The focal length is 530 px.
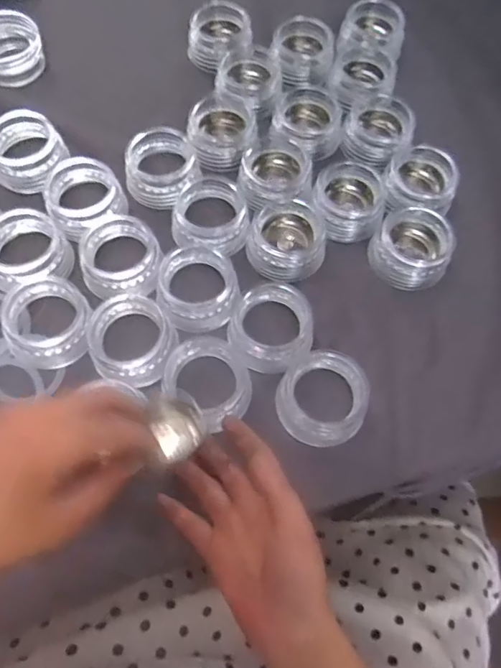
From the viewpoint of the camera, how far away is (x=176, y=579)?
0.481 meters

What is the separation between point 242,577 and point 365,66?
1.525ft

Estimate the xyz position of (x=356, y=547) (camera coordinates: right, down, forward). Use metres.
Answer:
(0.113, 0.228, 0.564)

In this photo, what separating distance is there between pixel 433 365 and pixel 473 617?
0.856 feet

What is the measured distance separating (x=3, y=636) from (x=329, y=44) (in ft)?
1.963

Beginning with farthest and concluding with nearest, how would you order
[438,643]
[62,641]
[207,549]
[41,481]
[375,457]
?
[438,643] > [62,641] > [375,457] > [207,549] > [41,481]

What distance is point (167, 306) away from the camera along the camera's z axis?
404 millimetres

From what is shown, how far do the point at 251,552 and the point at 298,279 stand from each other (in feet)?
0.693

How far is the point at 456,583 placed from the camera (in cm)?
49.8

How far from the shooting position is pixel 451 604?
483mm

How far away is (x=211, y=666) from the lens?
1.426 ft

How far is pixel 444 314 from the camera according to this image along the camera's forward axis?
423mm

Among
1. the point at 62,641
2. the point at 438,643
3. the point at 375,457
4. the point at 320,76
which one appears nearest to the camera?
the point at 375,457

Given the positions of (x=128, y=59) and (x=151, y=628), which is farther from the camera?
(x=128, y=59)

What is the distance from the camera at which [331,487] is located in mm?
370

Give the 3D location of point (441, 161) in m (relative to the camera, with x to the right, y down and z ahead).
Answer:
(0.163, -0.147, 0.451)

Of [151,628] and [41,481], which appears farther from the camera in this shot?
[151,628]

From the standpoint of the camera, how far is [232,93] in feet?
1.602

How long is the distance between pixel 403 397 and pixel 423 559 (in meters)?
0.223

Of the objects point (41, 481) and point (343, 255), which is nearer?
point (41, 481)

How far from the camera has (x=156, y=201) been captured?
0.446 m

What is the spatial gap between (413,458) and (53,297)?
294 millimetres

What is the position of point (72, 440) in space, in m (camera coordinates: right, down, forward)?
(-0.085, 0.051, 0.252)
